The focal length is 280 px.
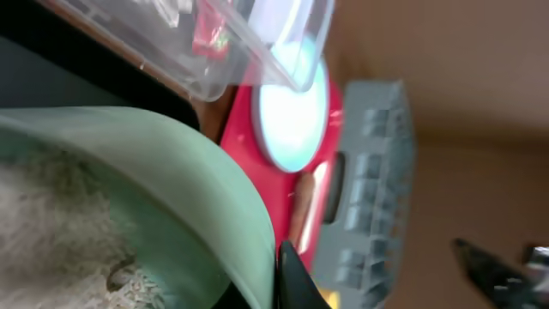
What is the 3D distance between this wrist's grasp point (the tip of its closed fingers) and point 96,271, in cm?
7.6

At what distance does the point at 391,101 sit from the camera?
545mm

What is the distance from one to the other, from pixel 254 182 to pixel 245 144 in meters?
0.05

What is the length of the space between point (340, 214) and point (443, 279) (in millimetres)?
612

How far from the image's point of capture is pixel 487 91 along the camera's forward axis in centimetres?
69.3

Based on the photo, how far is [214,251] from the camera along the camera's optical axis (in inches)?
2.50

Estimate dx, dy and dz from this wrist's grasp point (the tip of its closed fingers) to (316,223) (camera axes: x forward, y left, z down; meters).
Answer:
(0.394, -0.074, 0.085)

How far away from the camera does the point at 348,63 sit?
0.56 m

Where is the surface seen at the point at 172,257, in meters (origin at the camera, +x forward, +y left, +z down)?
(0.113, 0.042, 0.042)

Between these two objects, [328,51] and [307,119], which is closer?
[307,119]

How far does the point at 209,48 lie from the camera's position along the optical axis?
23.3 centimetres

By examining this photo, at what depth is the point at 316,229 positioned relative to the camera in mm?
491

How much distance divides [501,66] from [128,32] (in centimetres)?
73.2

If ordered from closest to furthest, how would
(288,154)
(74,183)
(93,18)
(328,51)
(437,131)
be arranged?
(74,183) → (93,18) → (288,154) → (328,51) → (437,131)

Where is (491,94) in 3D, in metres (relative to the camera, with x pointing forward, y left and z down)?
(0.701, -0.552, -0.155)

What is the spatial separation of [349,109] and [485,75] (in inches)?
13.81

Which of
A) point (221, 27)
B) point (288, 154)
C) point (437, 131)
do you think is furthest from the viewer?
point (437, 131)

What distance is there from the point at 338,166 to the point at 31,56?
19.61 inches

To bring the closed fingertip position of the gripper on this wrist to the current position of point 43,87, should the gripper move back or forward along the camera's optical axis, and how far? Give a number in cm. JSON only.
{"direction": "forward", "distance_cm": 6.2}

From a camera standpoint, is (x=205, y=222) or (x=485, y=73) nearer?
(x=205, y=222)

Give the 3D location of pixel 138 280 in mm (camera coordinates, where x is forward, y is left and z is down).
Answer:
(117, 58, 53)

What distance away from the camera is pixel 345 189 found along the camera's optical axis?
545 millimetres

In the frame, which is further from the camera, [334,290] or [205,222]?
[334,290]

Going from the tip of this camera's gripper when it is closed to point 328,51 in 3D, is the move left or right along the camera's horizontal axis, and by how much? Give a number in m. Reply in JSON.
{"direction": "right", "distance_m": 0.091}

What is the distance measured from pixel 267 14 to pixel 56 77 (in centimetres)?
16.6

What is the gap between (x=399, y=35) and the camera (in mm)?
585

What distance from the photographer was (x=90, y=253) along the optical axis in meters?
0.11
